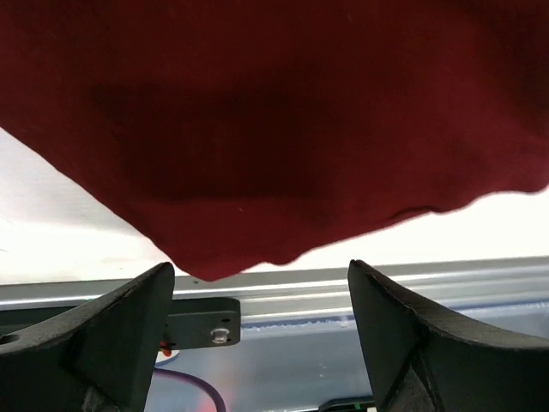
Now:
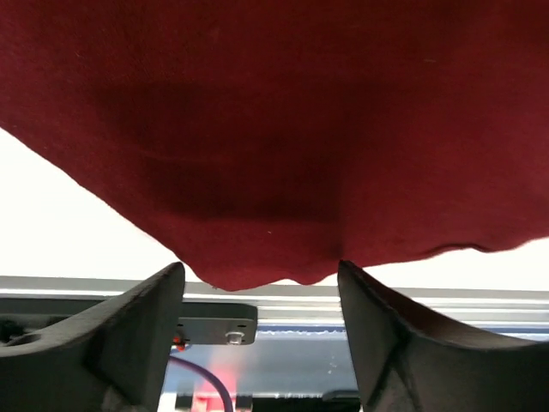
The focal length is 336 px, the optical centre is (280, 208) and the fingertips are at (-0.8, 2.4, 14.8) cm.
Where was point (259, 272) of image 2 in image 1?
[238, 256]
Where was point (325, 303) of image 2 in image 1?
[305, 289]
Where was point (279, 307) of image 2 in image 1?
[261, 299]
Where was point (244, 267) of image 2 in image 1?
[223, 251]
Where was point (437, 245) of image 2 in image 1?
[398, 210]
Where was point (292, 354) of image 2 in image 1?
[281, 355]
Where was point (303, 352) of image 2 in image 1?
[291, 352]
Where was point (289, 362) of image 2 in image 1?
[279, 366]
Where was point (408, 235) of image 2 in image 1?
[369, 203]
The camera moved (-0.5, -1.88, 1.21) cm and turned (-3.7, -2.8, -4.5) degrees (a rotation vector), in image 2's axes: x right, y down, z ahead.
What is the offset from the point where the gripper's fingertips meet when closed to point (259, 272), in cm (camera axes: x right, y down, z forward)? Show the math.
In image 1: (238, 256)
Lens distortion: small
With the camera's turn undone = (238, 256) rotated by (3.7, 2.8, 4.5) degrees = (252, 231)
Parallax in y = 231 - 272 = -41 px
Pixels from centre = 231 - 208 = 23 px
Depth = (focal length × move down - pixels from centre × move ahead) / parallax = (336 × (-1.88) - 23 × 1.21) / (-41) = (-631.68 - 27.83) / (-41) = -659.51 / (-41) = 16.1 cm
Right of the camera = (x - centre x) × depth / focal length = (259 - 280) × 16.1 / 336 = -1.0 cm
Down from the camera = (y - centre y) × depth / focal length = (272 - 208) × 16.1 / 336 = 3.1 cm
Offset = (right, down, depth) - fingertips = (-1.0, 3.1, 16.1) - (-0.8, 2.4, 14.8) = (-0.2, 0.7, 1.3) cm
Between the fingers? maybe
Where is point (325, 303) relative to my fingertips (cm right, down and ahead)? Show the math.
In image 1: (305, 289)
Lens distortion: small
With the camera's turn undone = (305, 289) rotated by (3.7, 2.8, 4.5) degrees = (316, 269)
Parallax in y = 269 - 303 = -34 px
Pixels from centre = 269 - 208 = 61 px
Depth = (focal length × move down - pixels from centre × move ahead) / parallax = (336 × (-1.88) - 61 × 1.21) / (-34) = (-631.68 - 73.81) / (-34) = -705.49 / (-34) = 20.7 cm
Right of the camera = (x - centre x) × depth / focal length = (325 - 280) × 20.7 / 336 = 2.8 cm
Down from the camera = (y - centre y) × depth / focal length = (303 - 208) × 20.7 / 336 = 5.9 cm
Offset = (right, down, depth) - fingertips = (2.8, 5.9, 20.7) - (-0.8, 2.4, 14.8) = (3.6, 3.5, 5.9) cm
Between the fingers? no
